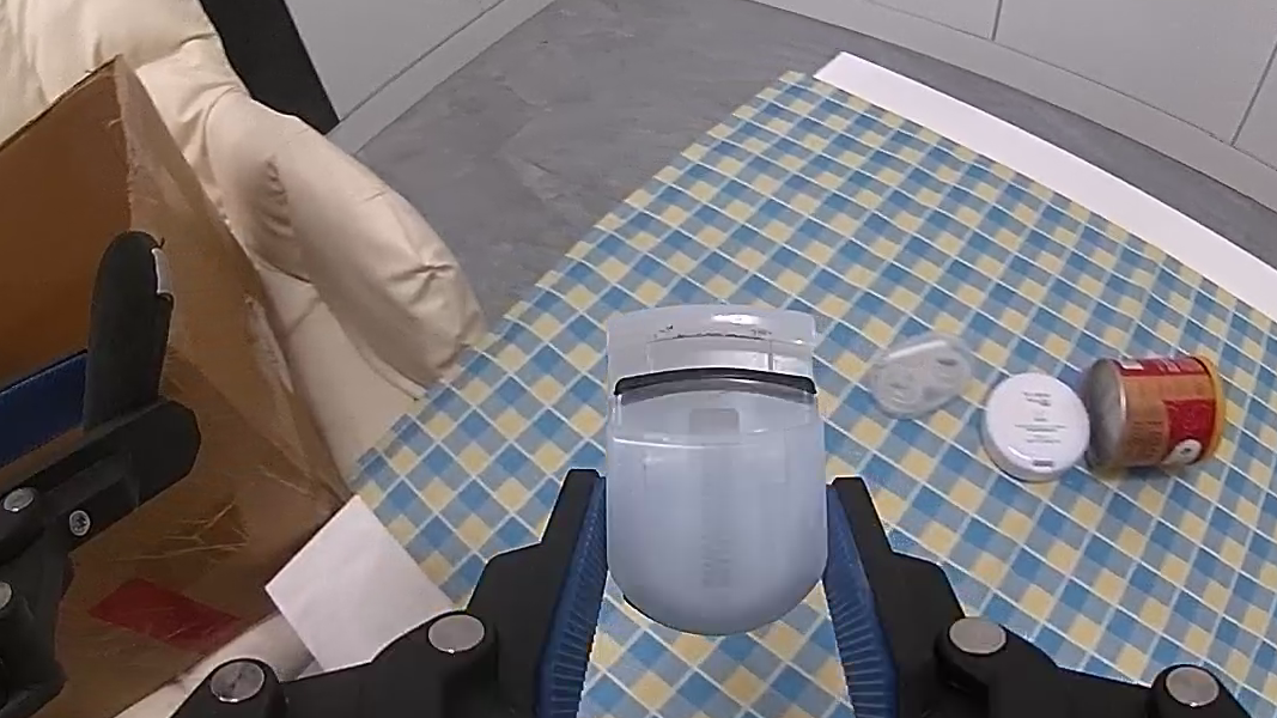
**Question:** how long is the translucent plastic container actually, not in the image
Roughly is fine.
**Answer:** 56 mm

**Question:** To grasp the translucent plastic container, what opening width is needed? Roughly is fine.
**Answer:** 36 mm

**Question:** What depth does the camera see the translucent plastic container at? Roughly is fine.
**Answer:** 114 mm

